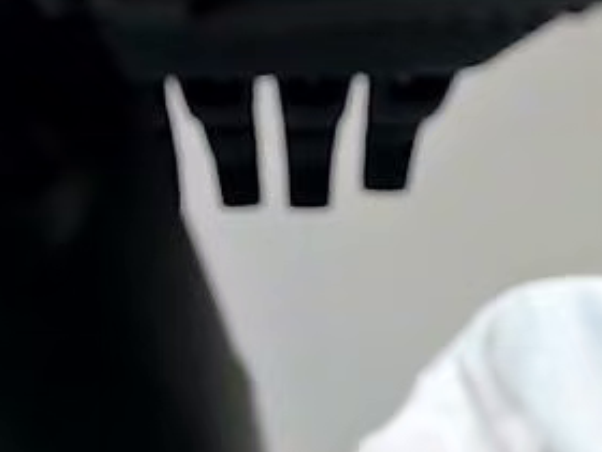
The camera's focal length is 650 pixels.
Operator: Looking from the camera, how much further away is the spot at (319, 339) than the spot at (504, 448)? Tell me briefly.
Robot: by 344 mm
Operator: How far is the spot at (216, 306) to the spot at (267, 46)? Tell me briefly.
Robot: 28 mm
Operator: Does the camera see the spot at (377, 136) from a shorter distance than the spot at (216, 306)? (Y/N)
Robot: N
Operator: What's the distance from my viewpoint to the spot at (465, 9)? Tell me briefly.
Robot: Estimated at 62 mm.
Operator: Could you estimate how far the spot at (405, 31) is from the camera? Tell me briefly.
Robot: It's roughly 64 mm from the lens.
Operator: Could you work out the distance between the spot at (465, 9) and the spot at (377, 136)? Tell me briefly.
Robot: It comes to 141 mm.
